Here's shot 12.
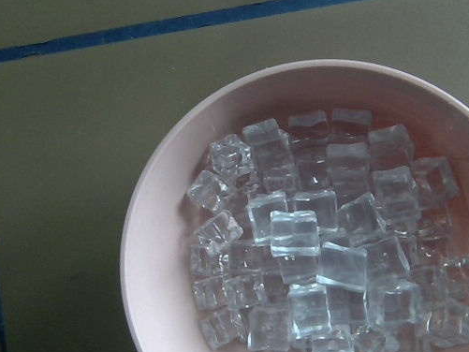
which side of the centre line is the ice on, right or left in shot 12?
right
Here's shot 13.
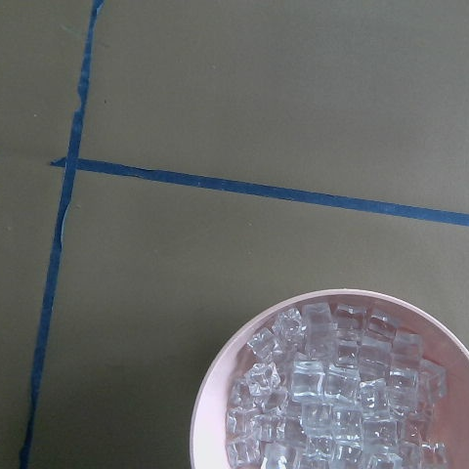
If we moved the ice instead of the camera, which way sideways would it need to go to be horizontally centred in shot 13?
left
